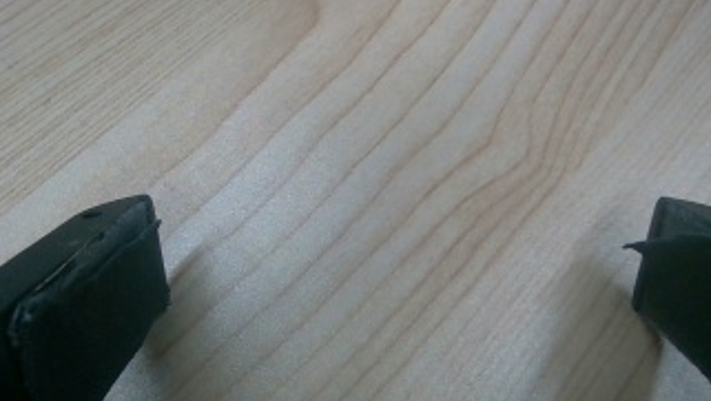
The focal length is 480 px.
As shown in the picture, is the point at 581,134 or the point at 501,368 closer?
the point at 501,368

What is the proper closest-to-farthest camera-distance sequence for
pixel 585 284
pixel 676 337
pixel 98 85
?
pixel 676 337 → pixel 585 284 → pixel 98 85

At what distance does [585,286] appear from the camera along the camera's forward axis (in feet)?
0.312

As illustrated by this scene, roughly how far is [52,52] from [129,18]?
0.020 meters

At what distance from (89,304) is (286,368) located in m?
0.038

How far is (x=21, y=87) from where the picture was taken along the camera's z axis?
0.117 meters

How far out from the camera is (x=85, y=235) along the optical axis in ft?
0.229

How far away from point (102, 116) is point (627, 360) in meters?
0.124

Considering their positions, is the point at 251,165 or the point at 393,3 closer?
the point at 251,165

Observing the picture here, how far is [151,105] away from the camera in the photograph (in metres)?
0.115

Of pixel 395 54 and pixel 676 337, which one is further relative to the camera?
pixel 395 54

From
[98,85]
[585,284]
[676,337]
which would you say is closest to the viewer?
[676,337]

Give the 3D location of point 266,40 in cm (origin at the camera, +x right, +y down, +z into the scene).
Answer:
(-2.2, -4.0, 12.3)

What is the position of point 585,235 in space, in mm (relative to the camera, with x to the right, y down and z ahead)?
(48, 8, 100)

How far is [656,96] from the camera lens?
11.5 cm

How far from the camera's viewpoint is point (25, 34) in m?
0.124

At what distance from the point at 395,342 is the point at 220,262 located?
0.039m

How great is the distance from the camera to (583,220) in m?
0.101

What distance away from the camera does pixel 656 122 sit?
11.2 centimetres

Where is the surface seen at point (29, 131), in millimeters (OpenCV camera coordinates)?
(-75, -16, 112)

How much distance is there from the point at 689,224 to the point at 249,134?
87mm

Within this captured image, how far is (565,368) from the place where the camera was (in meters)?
0.089

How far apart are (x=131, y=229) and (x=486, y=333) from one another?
0.066m
